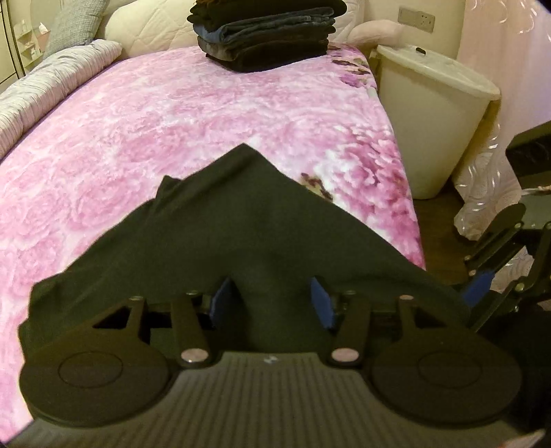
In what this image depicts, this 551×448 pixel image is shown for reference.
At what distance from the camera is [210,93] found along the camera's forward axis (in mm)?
429

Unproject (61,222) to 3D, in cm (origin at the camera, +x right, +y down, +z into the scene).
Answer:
(-27.9, 0.2, 24.8)

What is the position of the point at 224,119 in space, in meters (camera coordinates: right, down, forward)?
(-0.075, -0.152, 0.354)

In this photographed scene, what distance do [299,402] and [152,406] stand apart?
3.1 centimetres

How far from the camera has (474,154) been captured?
30.24 inches

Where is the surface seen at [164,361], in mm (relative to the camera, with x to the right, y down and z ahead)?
(-28, 35, 53)

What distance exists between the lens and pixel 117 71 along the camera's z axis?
2.218 ft

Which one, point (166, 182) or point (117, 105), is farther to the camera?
point (117, 105)

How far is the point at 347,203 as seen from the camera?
0.778 ft

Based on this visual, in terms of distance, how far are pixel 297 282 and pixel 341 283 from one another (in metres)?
0.028

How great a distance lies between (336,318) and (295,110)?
1.131 ft

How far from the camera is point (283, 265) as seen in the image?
0.157 m

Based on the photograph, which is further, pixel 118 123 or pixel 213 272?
pixel 118 123

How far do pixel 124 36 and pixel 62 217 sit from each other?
98.9cm

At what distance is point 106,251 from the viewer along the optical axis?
0.165 m

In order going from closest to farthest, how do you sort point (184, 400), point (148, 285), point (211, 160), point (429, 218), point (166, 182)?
point (184, 400), point (148, 285), point (166, 182), point (211, 160), point (429, 218)

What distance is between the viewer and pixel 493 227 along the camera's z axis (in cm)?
15.5

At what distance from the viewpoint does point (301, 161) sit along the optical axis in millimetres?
280

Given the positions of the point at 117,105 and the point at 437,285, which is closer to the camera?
the point at 437,285

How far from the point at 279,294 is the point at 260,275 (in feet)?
0.056

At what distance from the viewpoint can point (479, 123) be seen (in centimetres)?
71.2

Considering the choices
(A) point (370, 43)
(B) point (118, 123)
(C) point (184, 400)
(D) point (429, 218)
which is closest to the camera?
(C) point (184, 400)

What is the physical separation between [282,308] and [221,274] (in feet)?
0.142
